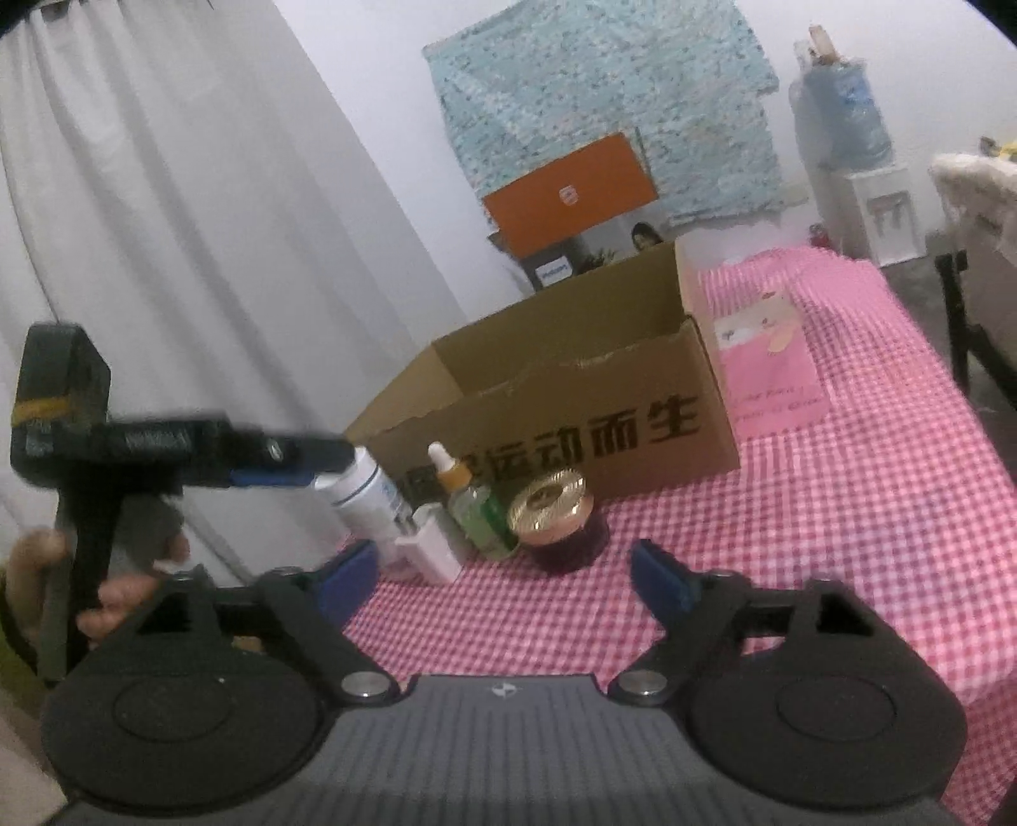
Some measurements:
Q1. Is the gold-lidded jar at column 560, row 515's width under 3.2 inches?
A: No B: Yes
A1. B

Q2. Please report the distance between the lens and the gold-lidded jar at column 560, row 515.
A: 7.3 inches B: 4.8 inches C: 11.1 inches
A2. C

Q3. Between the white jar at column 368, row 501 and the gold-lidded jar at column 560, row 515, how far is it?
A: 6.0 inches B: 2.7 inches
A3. A

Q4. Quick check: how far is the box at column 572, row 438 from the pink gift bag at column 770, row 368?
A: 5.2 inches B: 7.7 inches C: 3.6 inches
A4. B

